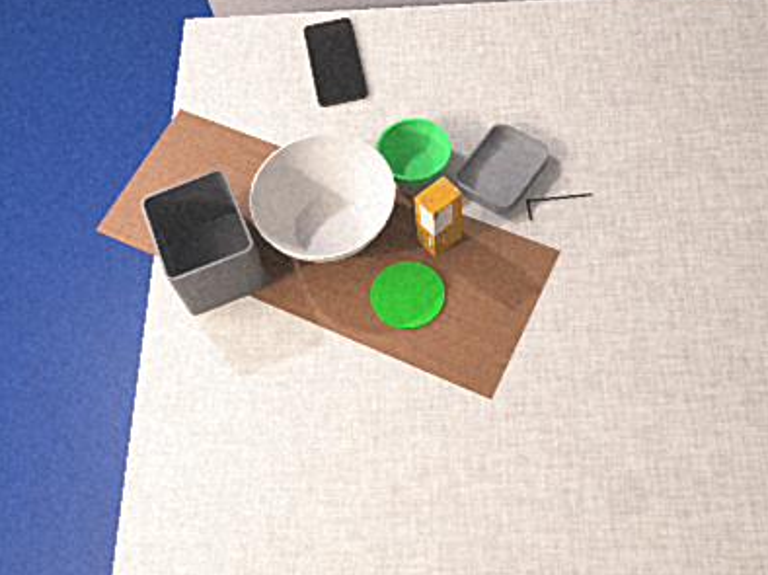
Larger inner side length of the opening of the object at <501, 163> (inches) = 4.1
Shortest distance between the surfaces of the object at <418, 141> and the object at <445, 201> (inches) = 1.7
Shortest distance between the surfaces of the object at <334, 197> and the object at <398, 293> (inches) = 1.5
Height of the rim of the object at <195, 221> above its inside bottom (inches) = 3.6
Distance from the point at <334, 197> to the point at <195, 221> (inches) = 7.0
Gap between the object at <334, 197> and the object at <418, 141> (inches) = 0.7
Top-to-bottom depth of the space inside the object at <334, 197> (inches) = 2.9
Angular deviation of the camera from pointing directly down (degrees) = 27
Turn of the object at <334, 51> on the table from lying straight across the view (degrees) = 79
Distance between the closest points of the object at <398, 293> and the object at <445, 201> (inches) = 0.7
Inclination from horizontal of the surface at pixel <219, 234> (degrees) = 0
